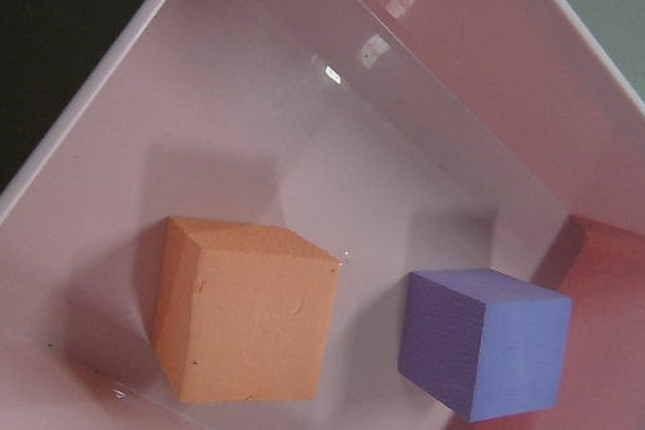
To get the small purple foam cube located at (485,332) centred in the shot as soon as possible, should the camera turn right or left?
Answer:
Right.
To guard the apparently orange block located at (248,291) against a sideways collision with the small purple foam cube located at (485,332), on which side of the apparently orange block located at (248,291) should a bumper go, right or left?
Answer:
Right.
